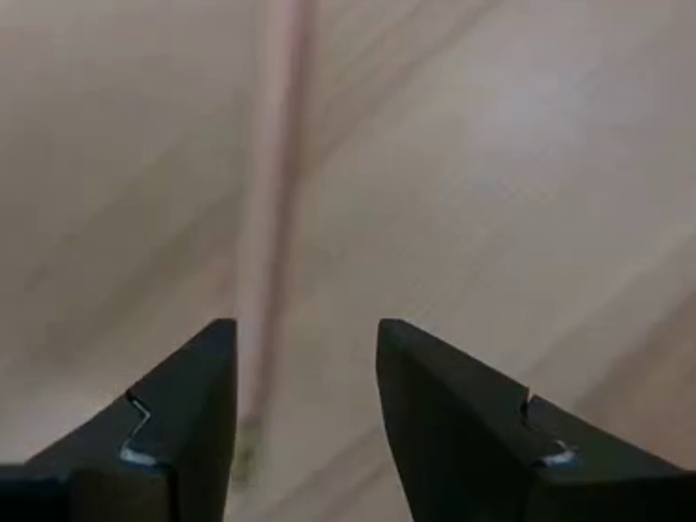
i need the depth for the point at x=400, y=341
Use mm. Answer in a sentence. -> The point at x=400, y=341 is at a depth of 96 millimetres.
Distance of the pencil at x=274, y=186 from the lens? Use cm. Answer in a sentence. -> The estimated depth of the pencil at x=274, y=186 from the camera is 13 centimetres.
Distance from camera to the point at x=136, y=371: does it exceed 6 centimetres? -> yes
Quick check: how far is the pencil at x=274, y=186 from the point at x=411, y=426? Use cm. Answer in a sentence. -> The Euclidean distance from the pencil at x=274, y=186 to the point at x=411, y=426 measures 6 centimetres.
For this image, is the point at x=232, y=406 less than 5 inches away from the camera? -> yes
